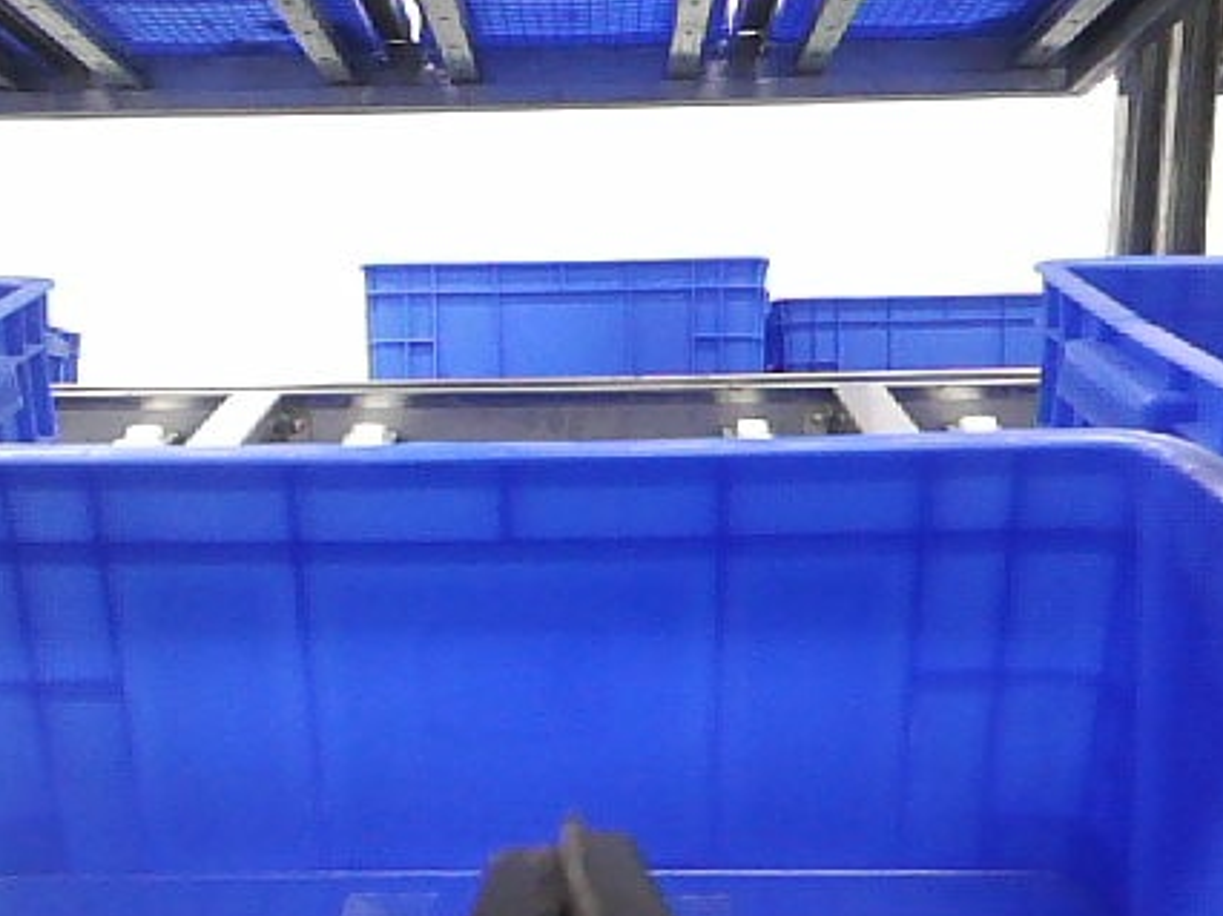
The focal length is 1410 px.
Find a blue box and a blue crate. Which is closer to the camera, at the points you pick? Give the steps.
Blue box: at (816, 334), depth ≈ 185.9 cm
Blue crate: at (624, 314), depth ≈ 151.7 cm
Compare the depths: 151.7 < 185.9
Answer: blue crate
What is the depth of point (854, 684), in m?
0.48
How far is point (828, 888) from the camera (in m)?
0.50
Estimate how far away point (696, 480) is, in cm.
45.3
